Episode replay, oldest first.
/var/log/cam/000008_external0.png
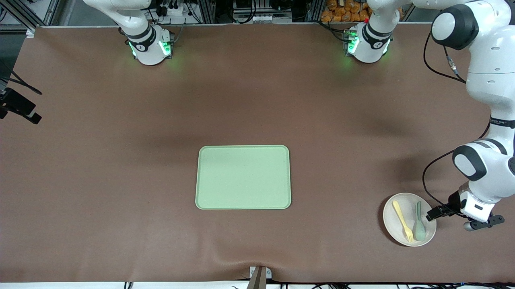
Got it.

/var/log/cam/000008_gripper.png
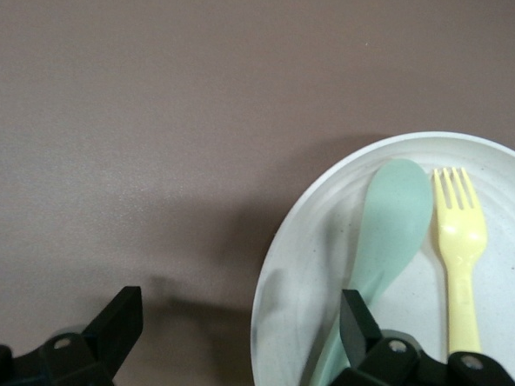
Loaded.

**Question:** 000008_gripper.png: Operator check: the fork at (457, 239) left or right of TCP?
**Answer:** right

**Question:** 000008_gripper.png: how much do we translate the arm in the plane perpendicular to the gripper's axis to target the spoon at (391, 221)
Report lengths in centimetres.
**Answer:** 7.7 cm right and 4.0 cm up

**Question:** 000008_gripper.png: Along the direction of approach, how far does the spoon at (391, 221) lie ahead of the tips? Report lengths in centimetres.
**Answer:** 1.4 cm

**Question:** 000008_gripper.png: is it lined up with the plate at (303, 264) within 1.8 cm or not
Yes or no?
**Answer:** no

